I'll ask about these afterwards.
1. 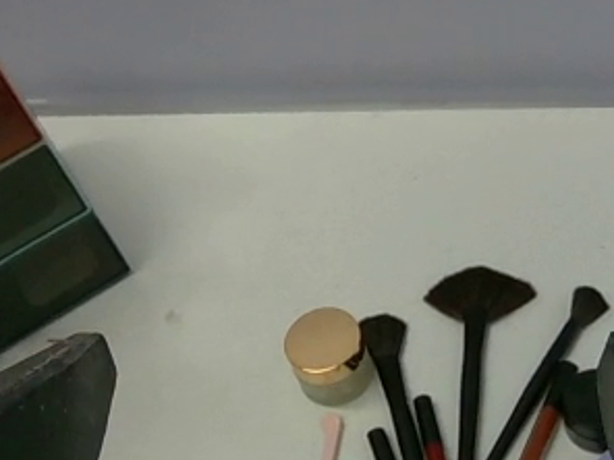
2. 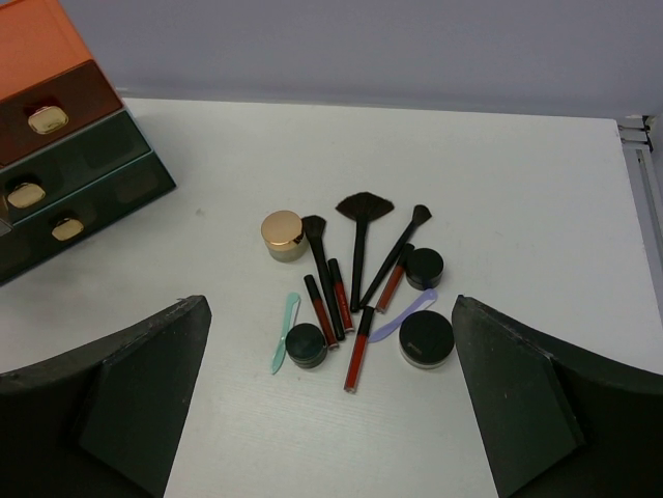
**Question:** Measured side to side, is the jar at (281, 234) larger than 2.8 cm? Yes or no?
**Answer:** Yes

